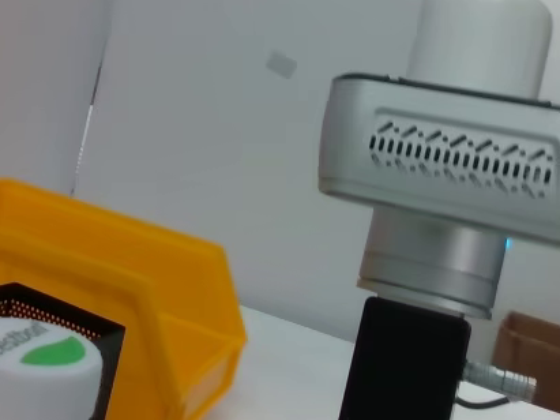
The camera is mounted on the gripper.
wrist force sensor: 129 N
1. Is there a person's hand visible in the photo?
No, no hand is visible.
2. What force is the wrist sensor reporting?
129 N
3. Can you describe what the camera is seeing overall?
A silver-grey robot arm or similar machine with a slotted housing and a black part at its lower end stands over a white surface. On the left is a yellow-orange plastic bin, with a black object and a white rounded item with a green mark near it. The background is plain and pale, and part of a brown box-like object shows at the right edge.
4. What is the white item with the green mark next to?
It is next to a black object by the yellow-orange bin.
5. How far back from the lens is the yellow bin seen at (x=81, y=258)? (Unit: inches) Just the number.
18.3
